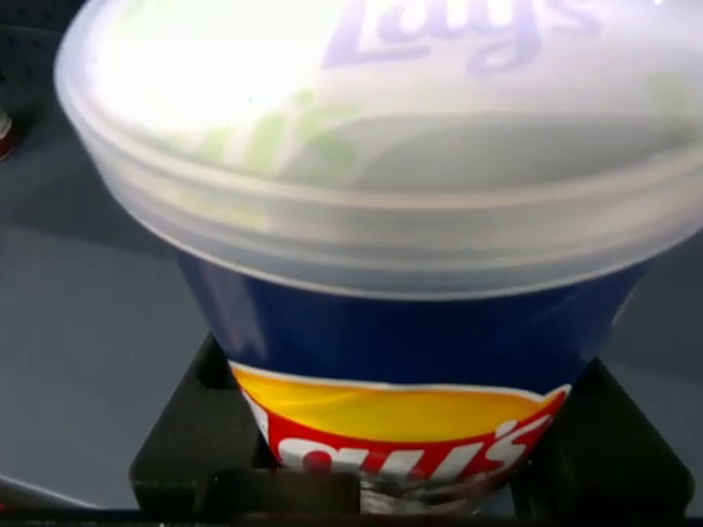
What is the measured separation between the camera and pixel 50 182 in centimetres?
33.9

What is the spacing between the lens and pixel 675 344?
0.864 feet

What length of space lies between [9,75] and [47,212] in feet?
0.604

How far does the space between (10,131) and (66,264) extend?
13.9 centimetres

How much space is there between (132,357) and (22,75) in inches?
12.21

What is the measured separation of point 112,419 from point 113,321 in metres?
0.058

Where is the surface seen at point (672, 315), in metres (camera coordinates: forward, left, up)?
(0.276, -0.182, -0.030)

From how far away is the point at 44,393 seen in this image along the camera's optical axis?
0.785ft

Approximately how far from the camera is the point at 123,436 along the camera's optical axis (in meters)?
0.226

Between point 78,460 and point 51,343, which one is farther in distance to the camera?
point 51,343

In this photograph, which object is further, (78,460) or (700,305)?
(700,305)

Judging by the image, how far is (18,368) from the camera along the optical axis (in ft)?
0.813

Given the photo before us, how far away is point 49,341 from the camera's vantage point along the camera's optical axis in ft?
0.846

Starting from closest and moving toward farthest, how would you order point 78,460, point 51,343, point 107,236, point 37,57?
point 78,460
point 51,343
point 107,236
point 37,57

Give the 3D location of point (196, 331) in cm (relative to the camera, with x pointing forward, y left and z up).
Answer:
(26.4, 8.4, -3.8)

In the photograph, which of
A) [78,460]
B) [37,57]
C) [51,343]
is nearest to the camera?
[78,460]

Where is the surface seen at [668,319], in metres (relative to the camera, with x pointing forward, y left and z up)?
(0.273, -0.178, -0.032)

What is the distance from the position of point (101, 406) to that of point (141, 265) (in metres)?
0.090

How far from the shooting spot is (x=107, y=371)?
248 millimetres

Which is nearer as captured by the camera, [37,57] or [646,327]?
[646,327]

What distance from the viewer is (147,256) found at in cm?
29.8

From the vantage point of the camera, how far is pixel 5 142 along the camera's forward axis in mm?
346

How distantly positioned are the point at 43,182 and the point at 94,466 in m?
0.218
